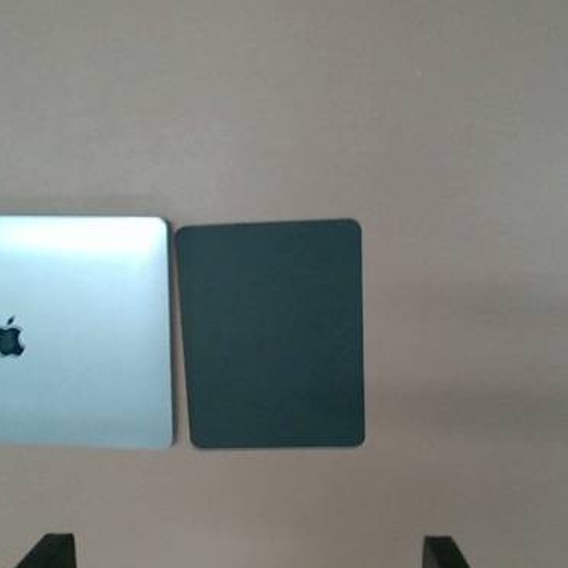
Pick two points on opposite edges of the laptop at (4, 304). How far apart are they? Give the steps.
True size ≈ 21.2 cm
Edges: (3, 441), (5, 217)
Size in pixels = √((5 − 3)² + (441 − 217)²) = 224 px
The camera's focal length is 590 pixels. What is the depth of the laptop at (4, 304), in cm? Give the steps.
Distance from the camera = focal length × true size / size in pixels = 590 × 21.2 / 224 = 55.8 cm
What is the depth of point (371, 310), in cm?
52.3
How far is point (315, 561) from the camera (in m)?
0.576
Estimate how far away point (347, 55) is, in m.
0.483
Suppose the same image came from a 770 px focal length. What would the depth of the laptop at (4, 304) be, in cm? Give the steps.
Distance from the camera = focal length × true size / size in pixels = 770 × 21.2 / 224 = 72.9 cm
